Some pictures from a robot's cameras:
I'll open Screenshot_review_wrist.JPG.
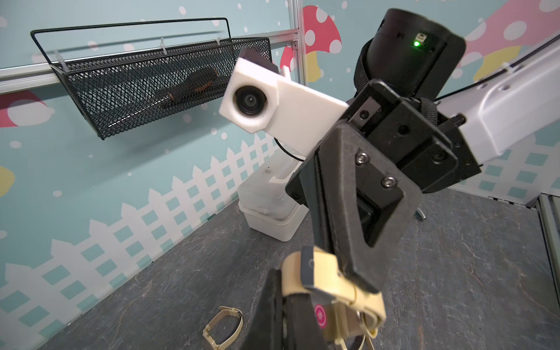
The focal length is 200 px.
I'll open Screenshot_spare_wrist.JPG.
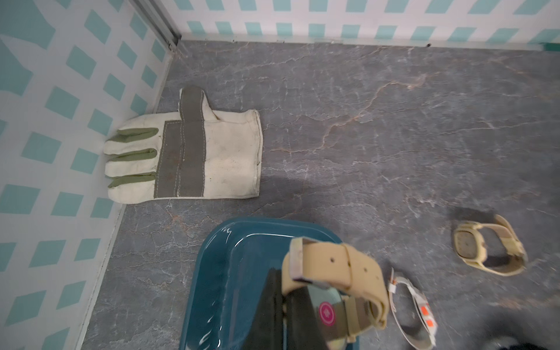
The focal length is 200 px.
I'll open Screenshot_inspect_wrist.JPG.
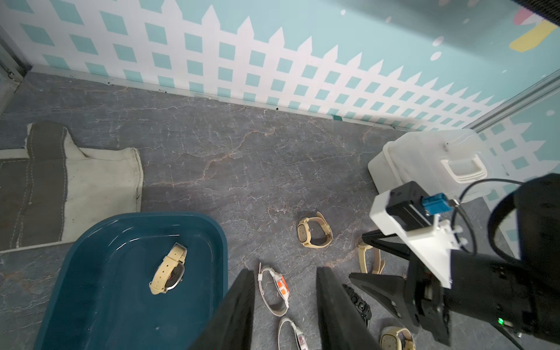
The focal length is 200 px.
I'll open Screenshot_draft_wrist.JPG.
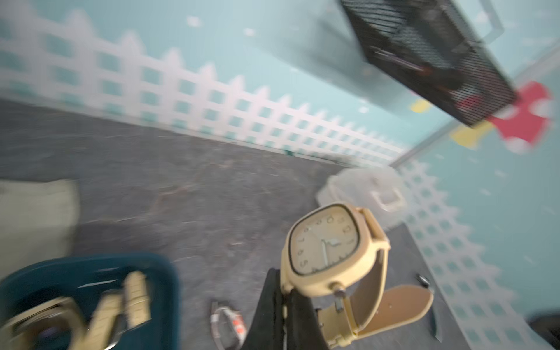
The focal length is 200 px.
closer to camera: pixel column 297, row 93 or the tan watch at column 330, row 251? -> the tan watch at column 330, row 251
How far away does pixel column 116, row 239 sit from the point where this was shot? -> 28.5 cm
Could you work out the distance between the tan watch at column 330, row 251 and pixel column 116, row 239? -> 34.3 cm
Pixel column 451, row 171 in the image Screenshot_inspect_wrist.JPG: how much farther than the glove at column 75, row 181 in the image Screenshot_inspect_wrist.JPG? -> 10.5 cm
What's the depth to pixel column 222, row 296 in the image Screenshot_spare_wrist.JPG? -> 24.8 cm
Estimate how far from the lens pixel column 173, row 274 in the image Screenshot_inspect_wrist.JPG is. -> 26.8 cm
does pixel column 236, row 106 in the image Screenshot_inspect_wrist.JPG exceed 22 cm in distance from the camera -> yes
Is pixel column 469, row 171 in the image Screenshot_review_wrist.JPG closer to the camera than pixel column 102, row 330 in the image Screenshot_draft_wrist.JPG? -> yes
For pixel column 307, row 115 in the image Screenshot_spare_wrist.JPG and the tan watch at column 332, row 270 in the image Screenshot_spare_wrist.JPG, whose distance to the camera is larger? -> pixel column 307, row 115 in the image Screenshot_spare_wrist.JPG
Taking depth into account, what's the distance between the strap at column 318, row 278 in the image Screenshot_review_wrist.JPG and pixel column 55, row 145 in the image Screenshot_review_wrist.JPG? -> 52.8 cm
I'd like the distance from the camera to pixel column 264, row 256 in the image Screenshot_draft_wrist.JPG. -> 38.6 cm
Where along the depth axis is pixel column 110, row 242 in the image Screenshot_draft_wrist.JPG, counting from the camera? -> 28.0 cm
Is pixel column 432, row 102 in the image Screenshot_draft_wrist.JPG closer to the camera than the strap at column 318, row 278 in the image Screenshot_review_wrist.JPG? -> no
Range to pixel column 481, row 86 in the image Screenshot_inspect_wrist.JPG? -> 55.1 cm
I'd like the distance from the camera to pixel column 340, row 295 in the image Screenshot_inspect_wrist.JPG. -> 7.3 cm
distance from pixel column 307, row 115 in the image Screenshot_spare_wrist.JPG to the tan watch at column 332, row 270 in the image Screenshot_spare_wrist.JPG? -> 25.9 cm
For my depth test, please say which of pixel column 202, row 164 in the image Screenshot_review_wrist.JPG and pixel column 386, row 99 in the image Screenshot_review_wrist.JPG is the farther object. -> pixel column 202, row 164 in the image Screenshot_review_wrist.JPG
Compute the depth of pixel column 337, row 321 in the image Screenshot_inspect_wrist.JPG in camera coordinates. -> 6.3 cm
